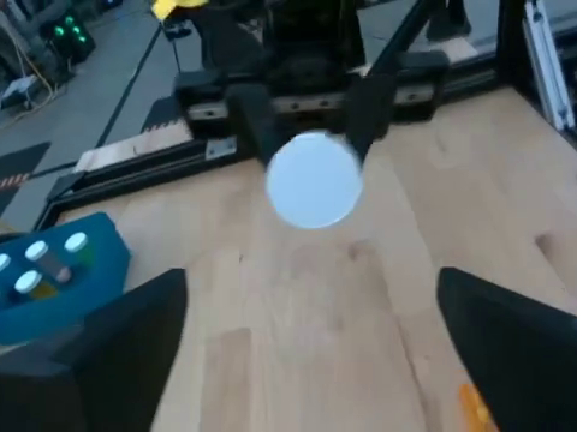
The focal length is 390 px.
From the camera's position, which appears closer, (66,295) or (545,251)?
(545,251)

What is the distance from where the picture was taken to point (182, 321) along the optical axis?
103mm

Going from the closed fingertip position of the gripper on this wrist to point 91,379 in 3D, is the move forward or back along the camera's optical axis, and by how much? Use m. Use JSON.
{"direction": "back", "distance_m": 0.047}

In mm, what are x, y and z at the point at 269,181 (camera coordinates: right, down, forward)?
(-9, -16, 186)

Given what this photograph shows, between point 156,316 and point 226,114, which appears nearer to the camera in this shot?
point 156,316

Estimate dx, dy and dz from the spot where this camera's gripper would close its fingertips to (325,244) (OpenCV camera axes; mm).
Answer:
(33, 11, 324)

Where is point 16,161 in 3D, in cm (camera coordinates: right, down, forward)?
(-211.9, -42.5, 295.4)

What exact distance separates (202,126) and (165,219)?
0.29 m

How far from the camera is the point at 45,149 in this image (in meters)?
2.94

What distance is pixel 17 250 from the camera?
49.7 cm

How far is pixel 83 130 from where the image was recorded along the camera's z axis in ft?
9.77

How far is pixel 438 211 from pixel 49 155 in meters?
3.13

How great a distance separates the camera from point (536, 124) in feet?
1.54

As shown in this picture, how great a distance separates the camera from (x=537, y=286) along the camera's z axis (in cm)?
33.4

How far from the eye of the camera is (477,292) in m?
0.09

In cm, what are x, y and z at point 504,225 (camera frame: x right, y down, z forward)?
(21.2, 0.9, 38.6)

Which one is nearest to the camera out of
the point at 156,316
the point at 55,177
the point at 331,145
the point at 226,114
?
the point at 156,316

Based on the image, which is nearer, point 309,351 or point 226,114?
point 226,114

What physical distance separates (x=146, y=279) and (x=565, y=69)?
606mm

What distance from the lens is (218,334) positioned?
393mm

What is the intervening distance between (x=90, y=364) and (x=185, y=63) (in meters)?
3.62

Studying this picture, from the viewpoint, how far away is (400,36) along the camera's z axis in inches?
19.00

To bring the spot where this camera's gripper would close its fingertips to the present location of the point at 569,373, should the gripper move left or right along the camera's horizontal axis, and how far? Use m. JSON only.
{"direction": "right", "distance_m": 0.040}

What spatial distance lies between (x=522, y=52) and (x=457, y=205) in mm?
237

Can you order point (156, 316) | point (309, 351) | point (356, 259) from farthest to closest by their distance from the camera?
point (356, 259) > point (309, 351) > point (156, 316)

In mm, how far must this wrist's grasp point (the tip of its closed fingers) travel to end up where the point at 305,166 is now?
85

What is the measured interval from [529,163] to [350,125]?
295 millimetres
